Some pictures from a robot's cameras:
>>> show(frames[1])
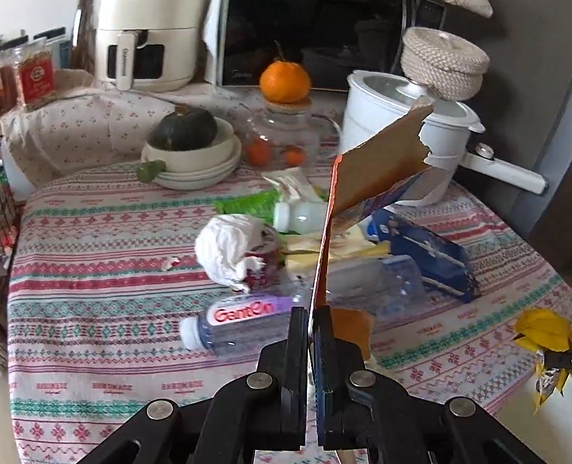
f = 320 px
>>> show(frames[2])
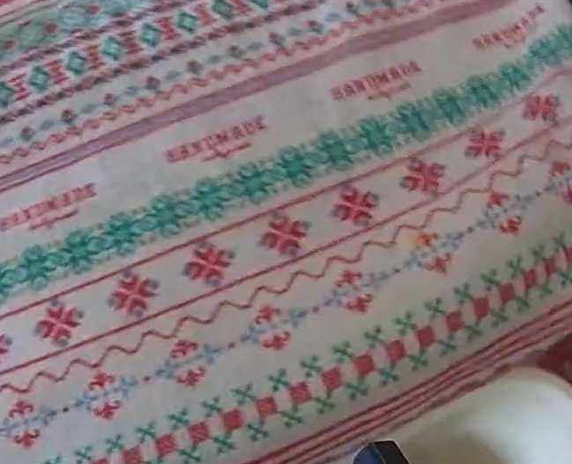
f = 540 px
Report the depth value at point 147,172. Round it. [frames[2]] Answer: 9 inches.
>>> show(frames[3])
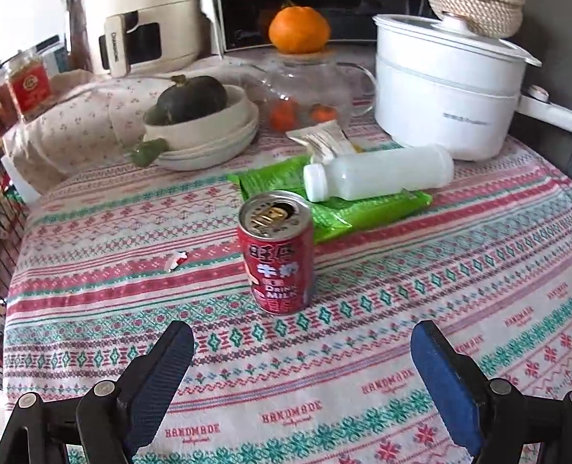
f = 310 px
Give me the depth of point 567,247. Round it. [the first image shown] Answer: 29 inches.
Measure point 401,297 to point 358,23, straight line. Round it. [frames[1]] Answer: 20 inches.
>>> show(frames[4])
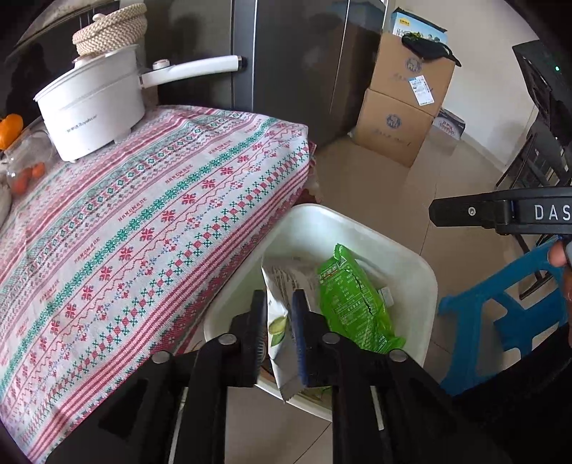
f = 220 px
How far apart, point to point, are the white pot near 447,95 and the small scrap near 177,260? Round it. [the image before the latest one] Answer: 14 inches.
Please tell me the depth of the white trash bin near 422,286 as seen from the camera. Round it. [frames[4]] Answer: 9 inches.
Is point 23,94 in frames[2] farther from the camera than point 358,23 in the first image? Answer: No.
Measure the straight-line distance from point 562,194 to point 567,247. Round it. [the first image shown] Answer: 16 inches.
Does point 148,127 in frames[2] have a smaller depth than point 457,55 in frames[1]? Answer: Yes.
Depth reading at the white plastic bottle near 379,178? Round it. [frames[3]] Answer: 11 inches.
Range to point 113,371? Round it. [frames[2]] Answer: 8 inches.
